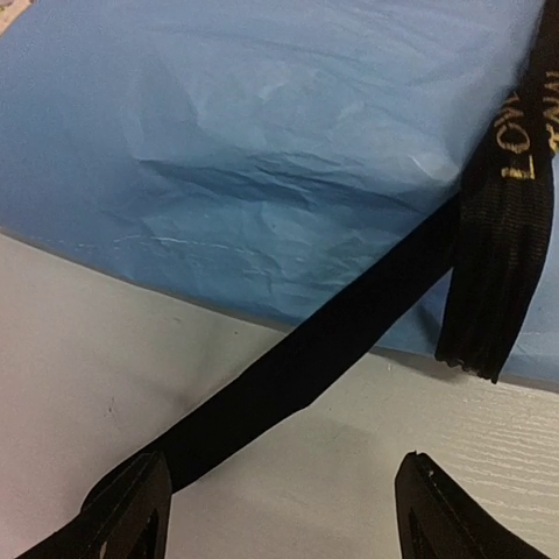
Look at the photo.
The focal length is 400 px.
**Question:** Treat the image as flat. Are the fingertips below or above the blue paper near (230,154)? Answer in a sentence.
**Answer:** In the image, the fingertips are below the blue paper near (230,154).

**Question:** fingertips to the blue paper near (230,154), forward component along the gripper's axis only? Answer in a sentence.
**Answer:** Depth-wise, along the approach, the blue paper near (230,154) lies in front of the fingers by 42 millimeters.

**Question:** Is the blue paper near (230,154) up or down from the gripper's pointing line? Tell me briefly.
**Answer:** Go up.

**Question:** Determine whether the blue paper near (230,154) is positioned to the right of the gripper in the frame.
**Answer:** no

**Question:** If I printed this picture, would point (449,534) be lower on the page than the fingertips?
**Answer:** Yes.

